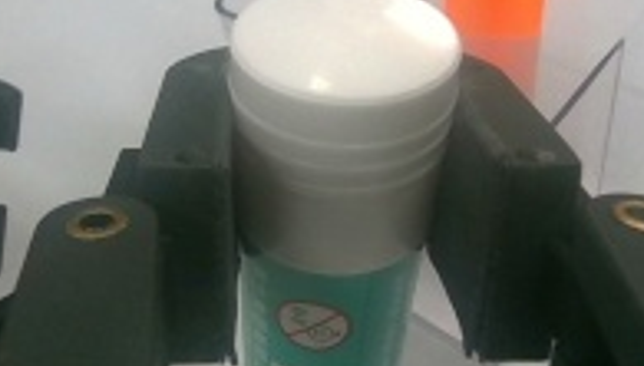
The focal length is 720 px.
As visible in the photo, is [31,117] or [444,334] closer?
[444,334]

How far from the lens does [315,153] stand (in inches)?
3.27

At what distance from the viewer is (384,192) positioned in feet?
0.29

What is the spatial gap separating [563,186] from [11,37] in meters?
0.36

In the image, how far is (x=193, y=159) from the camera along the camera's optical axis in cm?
7.6

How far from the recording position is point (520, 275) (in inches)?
3.23

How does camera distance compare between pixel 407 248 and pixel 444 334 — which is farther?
pixel 444 334

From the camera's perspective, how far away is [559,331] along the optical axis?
8.2 cm

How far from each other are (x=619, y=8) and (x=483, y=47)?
1.30 inches

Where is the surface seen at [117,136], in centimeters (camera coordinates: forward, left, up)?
(30.6, 8.9, 2.0)

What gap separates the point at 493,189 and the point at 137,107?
262 millimetres

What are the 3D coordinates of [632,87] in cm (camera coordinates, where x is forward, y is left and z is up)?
(19.0, -8.0, 2.5)

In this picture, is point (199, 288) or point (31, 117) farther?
point (31, 117)

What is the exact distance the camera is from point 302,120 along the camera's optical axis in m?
0.08

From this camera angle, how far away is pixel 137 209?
7.1 cm

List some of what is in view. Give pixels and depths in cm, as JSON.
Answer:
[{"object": "glue stick", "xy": [338, 265], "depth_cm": 9.4}]

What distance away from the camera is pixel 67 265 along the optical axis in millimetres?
63

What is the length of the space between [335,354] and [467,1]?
106 mm
